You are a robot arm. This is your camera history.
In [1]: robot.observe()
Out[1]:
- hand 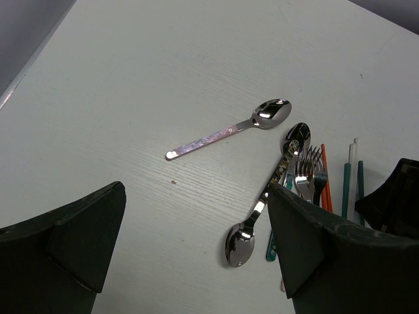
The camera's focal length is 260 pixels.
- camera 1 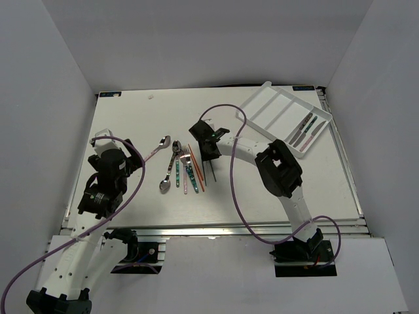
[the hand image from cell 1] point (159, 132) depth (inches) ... 15
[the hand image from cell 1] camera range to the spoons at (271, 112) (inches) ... 15
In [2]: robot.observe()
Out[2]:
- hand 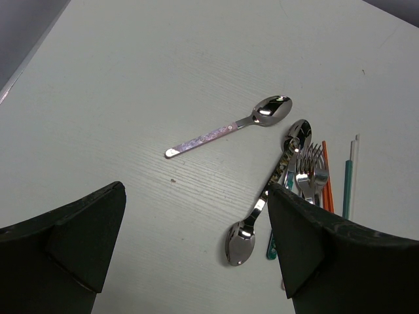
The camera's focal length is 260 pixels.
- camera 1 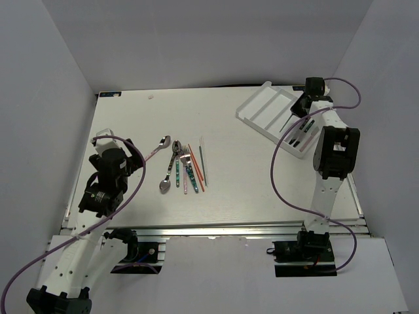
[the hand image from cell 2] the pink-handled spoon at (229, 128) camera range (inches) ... 15
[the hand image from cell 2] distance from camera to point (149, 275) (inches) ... 13
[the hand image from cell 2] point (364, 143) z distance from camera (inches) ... 17
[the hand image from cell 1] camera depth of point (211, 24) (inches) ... 17
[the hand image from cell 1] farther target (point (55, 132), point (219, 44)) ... point (219, 44)
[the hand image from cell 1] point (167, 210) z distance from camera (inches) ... 14
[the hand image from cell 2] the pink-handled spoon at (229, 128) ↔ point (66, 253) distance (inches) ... 13
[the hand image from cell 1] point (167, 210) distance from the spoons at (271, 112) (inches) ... 8
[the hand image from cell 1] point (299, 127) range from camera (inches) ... 15
